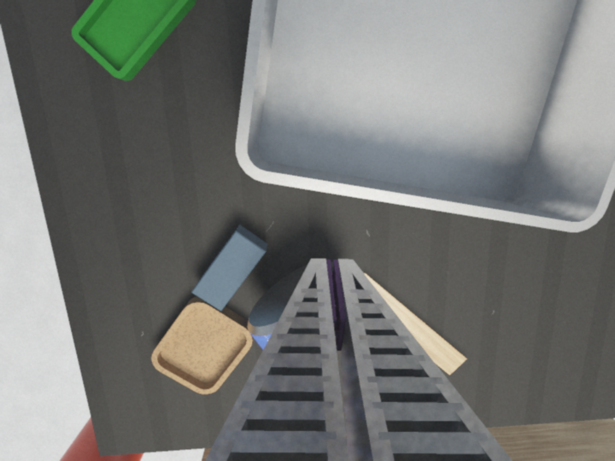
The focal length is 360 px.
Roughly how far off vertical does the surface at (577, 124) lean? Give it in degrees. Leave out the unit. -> 0
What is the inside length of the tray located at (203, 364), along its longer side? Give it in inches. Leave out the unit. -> 2.8
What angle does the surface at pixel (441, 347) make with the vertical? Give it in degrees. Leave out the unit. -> 90
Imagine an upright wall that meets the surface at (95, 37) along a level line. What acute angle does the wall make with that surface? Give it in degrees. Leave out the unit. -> 90
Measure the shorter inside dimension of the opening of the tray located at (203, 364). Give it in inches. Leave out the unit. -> 2.3
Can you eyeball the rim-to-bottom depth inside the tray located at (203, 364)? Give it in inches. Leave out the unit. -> 0.4
